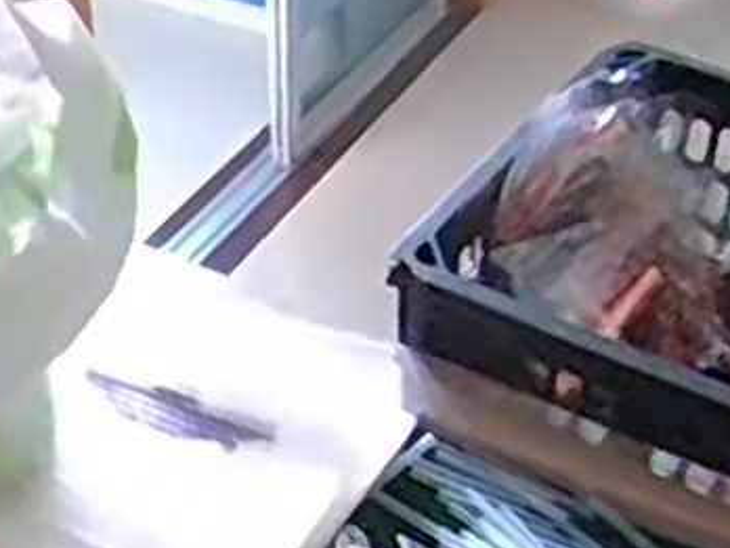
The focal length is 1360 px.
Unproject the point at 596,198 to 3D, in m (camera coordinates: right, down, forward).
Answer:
(0.143, -0.046, 0.850)

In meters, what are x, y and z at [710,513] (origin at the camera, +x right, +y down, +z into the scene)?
(0.175, 0.122, 0.688)

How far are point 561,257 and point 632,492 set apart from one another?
17.8cm

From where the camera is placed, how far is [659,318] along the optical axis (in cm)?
89.7

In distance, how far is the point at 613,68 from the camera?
89.7cm

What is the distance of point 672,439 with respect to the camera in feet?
2.378

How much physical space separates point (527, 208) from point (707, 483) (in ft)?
0.664

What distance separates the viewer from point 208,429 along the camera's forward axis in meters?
0.694

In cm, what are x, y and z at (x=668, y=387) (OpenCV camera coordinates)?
(15.8, 6.0, 71.2)

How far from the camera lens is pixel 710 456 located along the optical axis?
28.14 inches

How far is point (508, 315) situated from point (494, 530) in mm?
133

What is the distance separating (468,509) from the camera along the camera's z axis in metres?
0.684

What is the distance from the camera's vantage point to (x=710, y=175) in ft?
3.098

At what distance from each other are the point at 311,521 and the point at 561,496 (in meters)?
0.133

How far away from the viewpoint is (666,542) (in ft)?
2.190

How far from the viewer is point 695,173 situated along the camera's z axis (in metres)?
0.939
